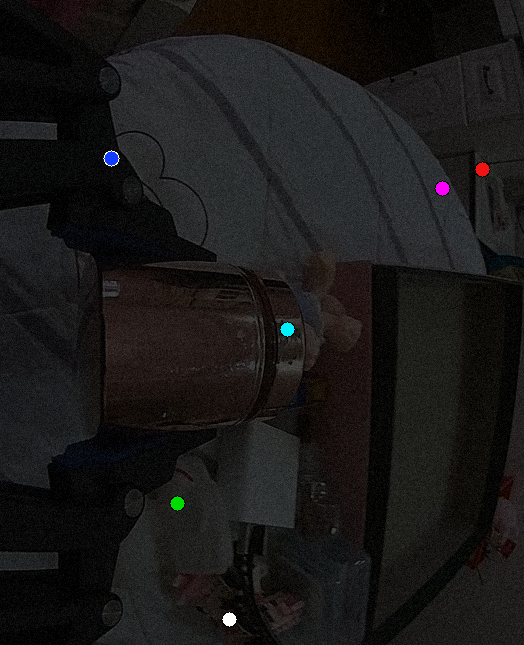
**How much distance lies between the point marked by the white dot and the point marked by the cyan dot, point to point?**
6.7 in

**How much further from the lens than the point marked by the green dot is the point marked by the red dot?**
34.7 in

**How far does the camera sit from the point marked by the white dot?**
6.4 in

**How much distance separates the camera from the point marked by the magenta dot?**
11.8 in

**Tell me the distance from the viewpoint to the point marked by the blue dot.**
2.8 in

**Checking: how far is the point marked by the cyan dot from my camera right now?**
4.0 in

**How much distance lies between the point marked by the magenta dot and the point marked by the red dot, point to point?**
38.1 in

